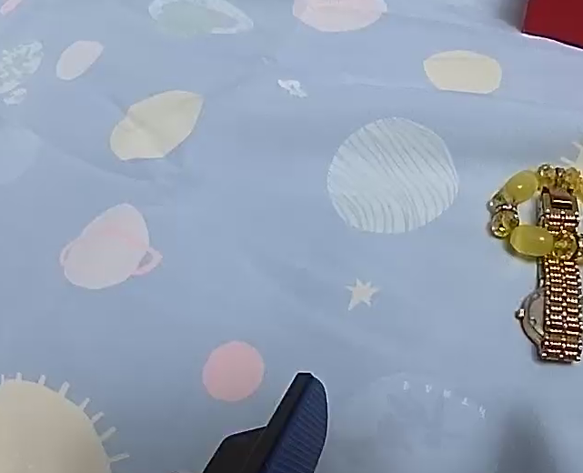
> Give me the range from the camera to the spot at (121, 236). Give it in cm. Round it.
20
> In this picture, how far from the camera is the spot at (187, 249) in cm? Round it.
19
> How far away from the viewer does the spot at (18, 196) sit in cm? Round it.
22
> Of the two, the spot at (530, 86) and the spot at (531, 248), which one is farther back?
spot at (530, 86)
